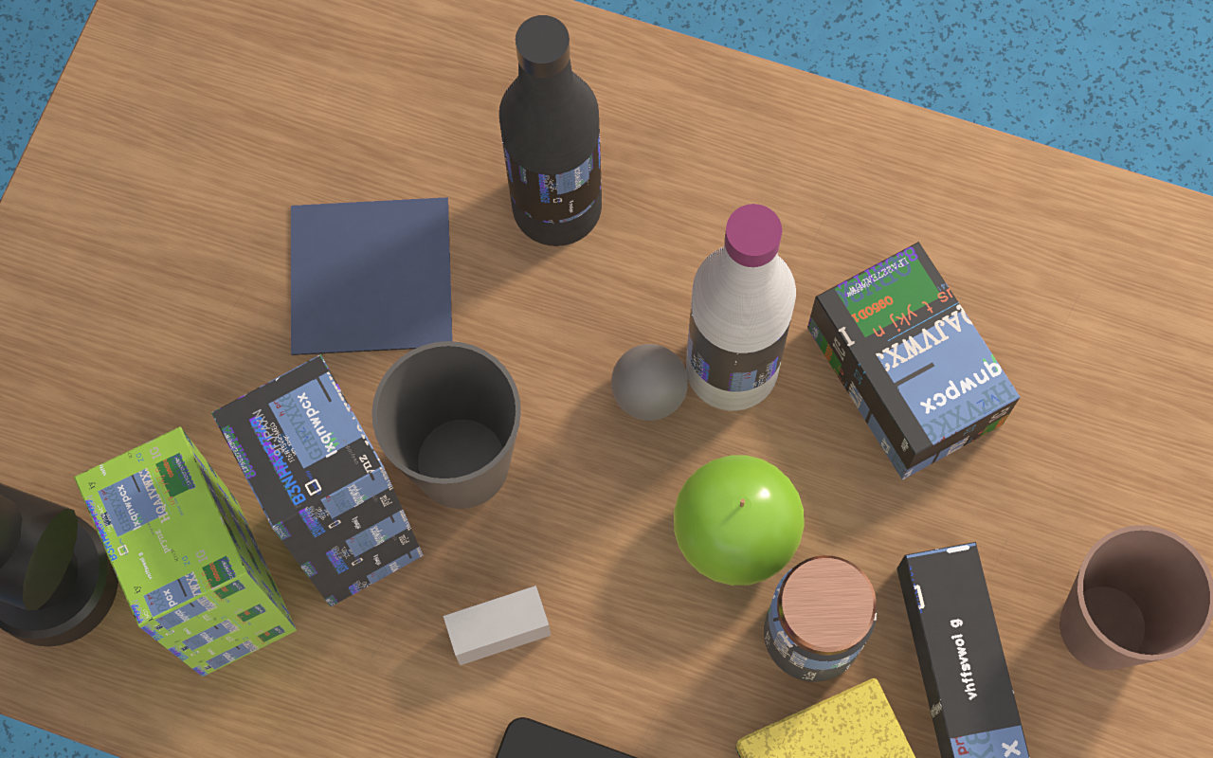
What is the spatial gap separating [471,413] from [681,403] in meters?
0.134

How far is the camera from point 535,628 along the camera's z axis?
1.170 meters

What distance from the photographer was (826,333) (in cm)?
122.6

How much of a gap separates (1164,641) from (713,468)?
28.5 cm

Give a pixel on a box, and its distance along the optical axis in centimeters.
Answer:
[319,480], 102.0 centimeters

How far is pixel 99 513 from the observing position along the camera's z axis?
1.059 meters

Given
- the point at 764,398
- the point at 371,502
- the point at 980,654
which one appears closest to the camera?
the point at 371,502

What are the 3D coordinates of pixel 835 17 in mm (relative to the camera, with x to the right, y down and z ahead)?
(277, -438, 2355)

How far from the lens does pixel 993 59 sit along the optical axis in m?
2.336

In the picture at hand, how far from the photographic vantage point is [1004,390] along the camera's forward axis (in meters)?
1.187

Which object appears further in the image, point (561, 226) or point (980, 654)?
point (561, 226)

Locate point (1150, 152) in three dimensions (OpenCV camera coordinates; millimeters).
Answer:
(643, -268, 2296)

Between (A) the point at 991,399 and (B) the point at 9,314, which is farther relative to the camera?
(B) the point at 9,314

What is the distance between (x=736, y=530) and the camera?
1150 millimetres

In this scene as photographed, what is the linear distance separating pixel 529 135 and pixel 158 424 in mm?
317

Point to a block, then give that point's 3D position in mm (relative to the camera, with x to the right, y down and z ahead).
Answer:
(497, 625), at (-65, 149, 1171)

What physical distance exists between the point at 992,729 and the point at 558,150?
0.427 metres

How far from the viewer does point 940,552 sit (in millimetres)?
1177

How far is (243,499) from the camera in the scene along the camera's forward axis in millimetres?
1233
